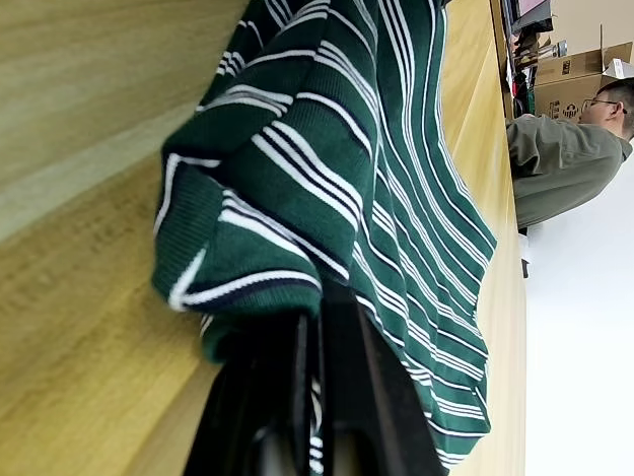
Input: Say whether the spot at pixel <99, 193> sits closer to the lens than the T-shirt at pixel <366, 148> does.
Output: yep
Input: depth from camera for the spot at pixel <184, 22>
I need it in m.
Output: approx. 0.099 meters
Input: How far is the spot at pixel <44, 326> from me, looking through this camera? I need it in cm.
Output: approx. 6.3 centimeters
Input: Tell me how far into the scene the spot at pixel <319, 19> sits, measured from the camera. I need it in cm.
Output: approx. 11.2 centimeters
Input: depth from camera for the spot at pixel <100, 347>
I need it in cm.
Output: approx. 7.1 centimeters
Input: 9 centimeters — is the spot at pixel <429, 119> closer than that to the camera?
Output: nope
